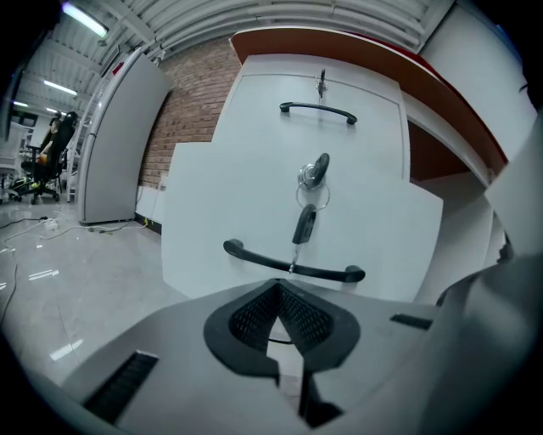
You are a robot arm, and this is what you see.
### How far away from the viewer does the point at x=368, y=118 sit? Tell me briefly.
14.6 cm.

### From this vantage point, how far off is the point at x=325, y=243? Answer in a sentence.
It's about 16.6 cm away.

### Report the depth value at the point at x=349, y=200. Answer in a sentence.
I'd estimate 15.9 cm.

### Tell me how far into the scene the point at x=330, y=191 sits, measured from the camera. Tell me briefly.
Depth: 16.2 cm.

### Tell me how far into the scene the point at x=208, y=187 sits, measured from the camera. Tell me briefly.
17.7 cm from the camera.

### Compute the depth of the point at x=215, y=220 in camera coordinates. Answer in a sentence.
It's roughly 17.7 cm from the lens.

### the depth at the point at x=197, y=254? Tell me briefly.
Close to 18.2 cm.

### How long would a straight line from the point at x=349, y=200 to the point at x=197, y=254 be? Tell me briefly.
Estimated: 24.0 cm.

